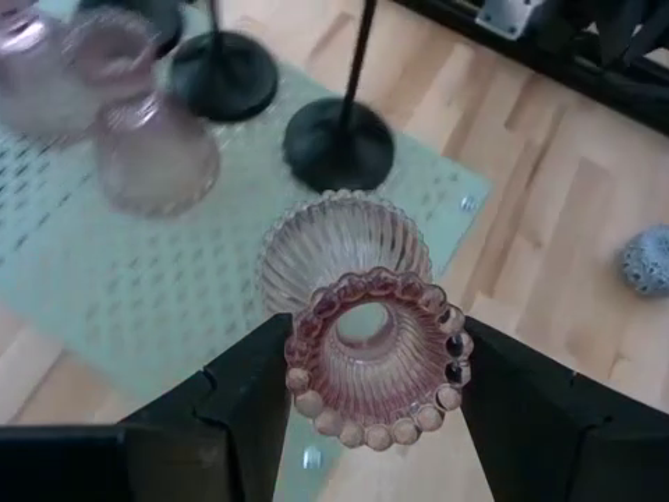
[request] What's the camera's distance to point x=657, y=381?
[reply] roughly 39.5 centimetres
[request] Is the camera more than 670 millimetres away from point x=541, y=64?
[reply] no
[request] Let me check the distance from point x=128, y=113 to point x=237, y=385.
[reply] roughly 18.4 centimetres
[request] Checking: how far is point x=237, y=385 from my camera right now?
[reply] roughly 6.9 centimetres
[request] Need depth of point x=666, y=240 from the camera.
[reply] roughly 40.4 centimetres
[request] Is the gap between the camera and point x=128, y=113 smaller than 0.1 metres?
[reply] no
